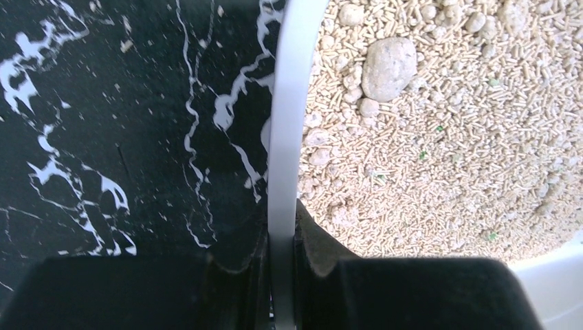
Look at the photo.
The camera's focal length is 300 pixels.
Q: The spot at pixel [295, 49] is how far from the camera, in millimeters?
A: It's 77 mm away.
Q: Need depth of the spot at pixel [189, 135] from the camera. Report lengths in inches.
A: 6.9 in.
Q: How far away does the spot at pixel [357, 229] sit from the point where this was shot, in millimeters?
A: About 195 mm from the camera.
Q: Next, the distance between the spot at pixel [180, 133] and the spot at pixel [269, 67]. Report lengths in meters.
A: Approximately 0.064 m.
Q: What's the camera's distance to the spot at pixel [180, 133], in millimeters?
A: 175 mm from the camera.
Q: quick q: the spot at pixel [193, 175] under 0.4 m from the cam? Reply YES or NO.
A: YES
